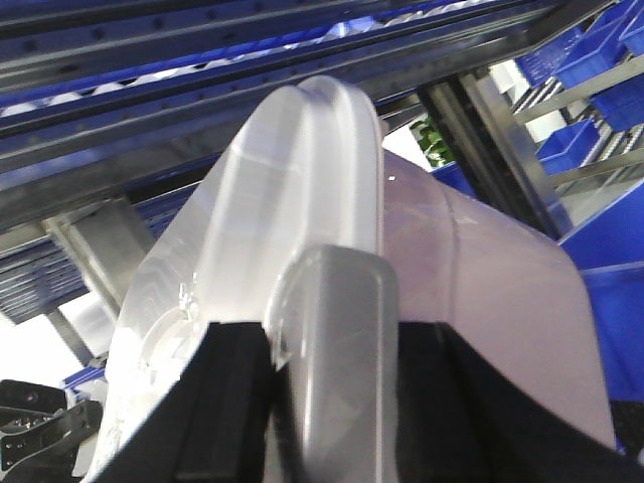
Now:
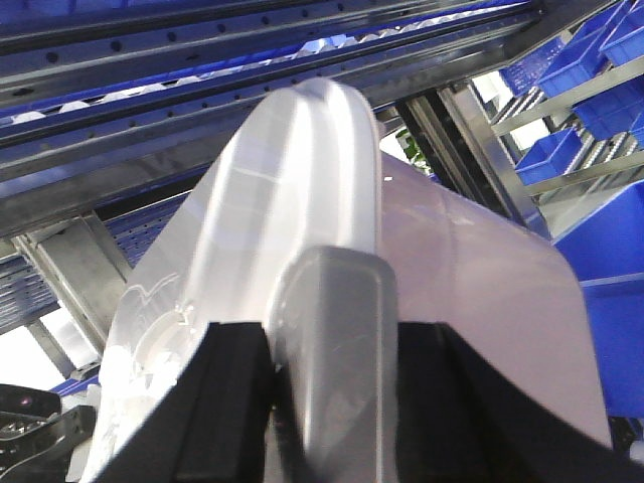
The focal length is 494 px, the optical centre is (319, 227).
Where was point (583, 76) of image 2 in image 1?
[601, 67]
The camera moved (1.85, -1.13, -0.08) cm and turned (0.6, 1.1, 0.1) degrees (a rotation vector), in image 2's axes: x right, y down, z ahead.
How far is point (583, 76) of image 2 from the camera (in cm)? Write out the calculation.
Same point in image 1: (601, 67)
Lens distortion: small
Without the rotation = (601, 67) rotated by (-0.6, -1.1, -0.1) degrees = (587, 74)
Parallax in x = 587 - 583 = 4 px, too small to triangulate
Depth ≈ 180.5 cm
